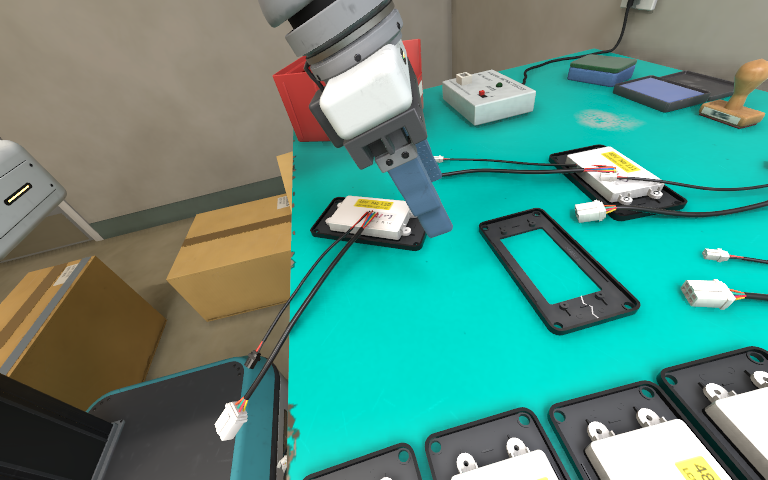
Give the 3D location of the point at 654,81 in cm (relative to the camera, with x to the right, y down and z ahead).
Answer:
(46.8, -27.4, 53.9)

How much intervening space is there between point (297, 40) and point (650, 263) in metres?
0.344

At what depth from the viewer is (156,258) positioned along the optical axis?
1.672m

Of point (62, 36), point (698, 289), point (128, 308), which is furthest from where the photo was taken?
point (62, 36)

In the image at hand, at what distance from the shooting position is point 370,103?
0.548 feet

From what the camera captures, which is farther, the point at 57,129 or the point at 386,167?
the point at 57,129

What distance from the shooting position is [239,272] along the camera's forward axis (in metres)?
1.149

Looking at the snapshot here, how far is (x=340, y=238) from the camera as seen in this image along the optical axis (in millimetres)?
359

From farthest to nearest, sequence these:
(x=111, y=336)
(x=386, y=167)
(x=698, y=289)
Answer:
(x=111, y=336), (x=698, y=289), (x=386, y=167)

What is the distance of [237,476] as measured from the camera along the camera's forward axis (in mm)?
637

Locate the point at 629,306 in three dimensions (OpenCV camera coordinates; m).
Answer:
(0.206, 0.056, 0.261)

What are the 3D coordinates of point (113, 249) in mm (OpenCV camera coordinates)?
(-1564, 55, 1801)

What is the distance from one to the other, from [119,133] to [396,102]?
198.2cm

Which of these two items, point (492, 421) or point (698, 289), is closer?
point (492, 421)

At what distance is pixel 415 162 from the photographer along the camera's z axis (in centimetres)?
19.9

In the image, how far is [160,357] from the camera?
1.202 meters

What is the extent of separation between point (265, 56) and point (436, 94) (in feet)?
3.855

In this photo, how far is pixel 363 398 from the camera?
0.789 feet

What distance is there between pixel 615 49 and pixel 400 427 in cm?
95.0

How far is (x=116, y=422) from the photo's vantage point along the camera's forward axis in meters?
0.750

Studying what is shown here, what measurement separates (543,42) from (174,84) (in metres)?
1.580

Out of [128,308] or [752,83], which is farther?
[128,308]

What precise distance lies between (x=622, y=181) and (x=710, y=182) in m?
0.102
